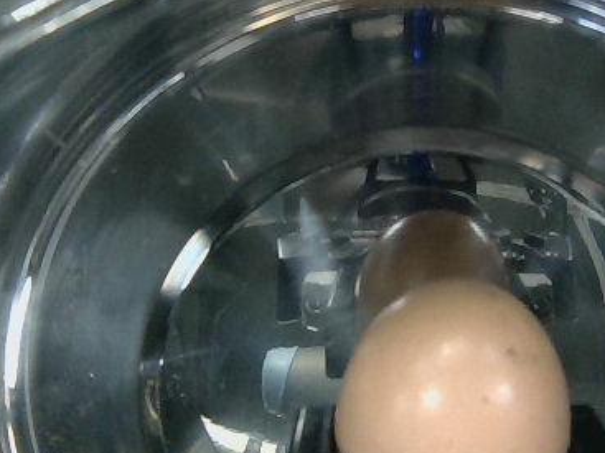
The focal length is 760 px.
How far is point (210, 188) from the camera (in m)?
0.181
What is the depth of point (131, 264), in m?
0.179
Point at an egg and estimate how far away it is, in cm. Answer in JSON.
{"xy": [452, 430], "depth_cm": 11.2}
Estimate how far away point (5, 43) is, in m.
0.099
